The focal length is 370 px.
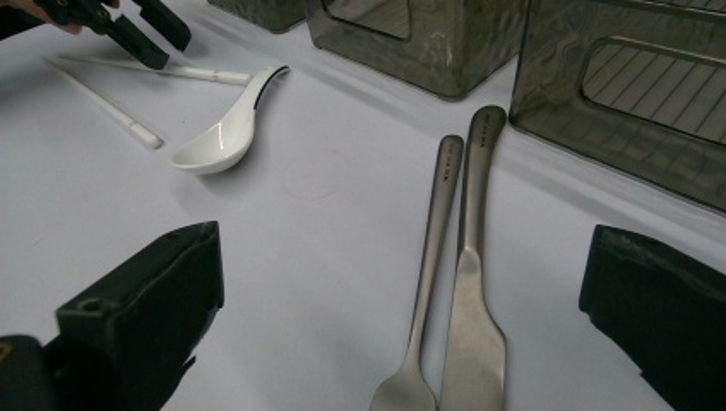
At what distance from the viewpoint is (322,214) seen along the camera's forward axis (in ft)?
0.630

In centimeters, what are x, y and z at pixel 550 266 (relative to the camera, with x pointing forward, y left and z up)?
(15.5, -7.9, -2.5)

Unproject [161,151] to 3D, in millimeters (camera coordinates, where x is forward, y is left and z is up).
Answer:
(249, 135, 36)

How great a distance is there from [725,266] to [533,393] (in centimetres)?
9.3

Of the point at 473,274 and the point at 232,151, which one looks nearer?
the point at 473,274

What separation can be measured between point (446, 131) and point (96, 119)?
10.54 inches

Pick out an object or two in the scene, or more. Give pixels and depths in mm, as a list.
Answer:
- metal fork (432,249): 167 mm

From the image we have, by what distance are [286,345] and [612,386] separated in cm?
11.8

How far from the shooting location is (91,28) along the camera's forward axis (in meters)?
0.282

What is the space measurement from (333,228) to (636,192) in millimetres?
143

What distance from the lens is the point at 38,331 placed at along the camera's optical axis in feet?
0.567

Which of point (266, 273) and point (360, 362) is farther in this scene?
point (266, 273)

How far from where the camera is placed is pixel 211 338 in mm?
157

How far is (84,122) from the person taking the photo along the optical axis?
0.289m

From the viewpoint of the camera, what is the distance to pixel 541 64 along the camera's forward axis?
0.176 meters

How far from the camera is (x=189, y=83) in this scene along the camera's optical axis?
0.998ft

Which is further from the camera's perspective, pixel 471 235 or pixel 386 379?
pixel 471 235

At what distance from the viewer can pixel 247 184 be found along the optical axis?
21.6 cm
